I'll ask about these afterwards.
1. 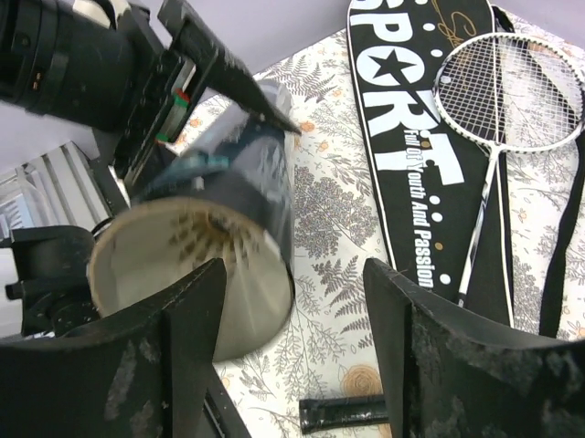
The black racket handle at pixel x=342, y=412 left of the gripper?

No

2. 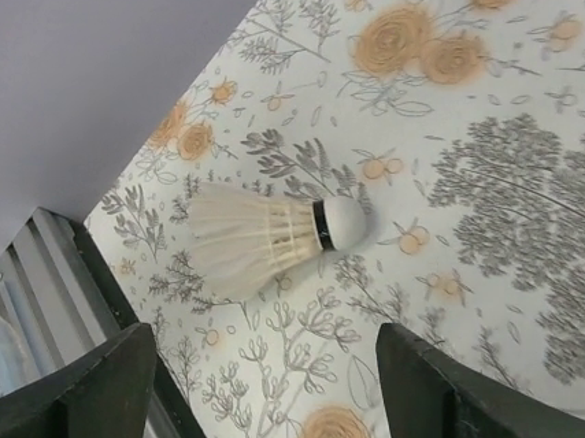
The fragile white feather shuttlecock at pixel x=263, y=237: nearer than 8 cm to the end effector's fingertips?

No

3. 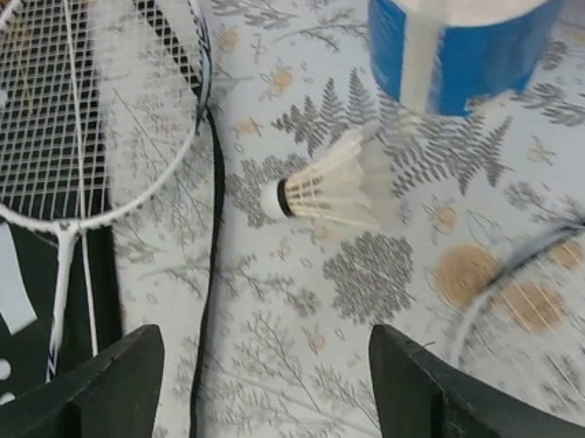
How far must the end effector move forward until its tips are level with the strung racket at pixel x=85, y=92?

Approx. 29.7 cm

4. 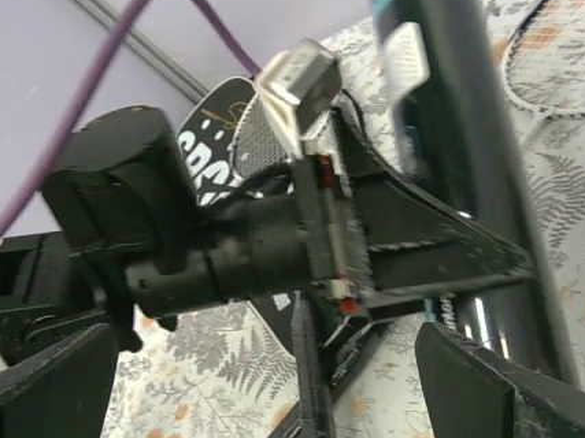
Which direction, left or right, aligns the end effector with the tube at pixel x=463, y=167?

Right

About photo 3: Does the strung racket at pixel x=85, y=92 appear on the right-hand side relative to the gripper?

No

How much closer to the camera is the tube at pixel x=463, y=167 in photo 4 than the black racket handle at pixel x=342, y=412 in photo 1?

5.9 cm

